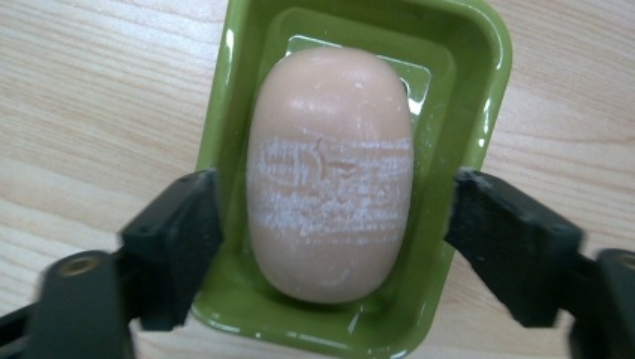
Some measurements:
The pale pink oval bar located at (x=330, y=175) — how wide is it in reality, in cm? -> 4.3 centimeters or so.
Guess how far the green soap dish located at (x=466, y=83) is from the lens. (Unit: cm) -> 11.3 centimeters, roughly.
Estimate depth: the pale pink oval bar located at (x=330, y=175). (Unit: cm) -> I'd say 7.9 centimeters.
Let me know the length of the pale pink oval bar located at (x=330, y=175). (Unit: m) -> Around 0.067 meters long.
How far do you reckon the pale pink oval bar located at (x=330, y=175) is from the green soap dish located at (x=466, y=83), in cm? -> About 6.8 centimeters, straight-line.
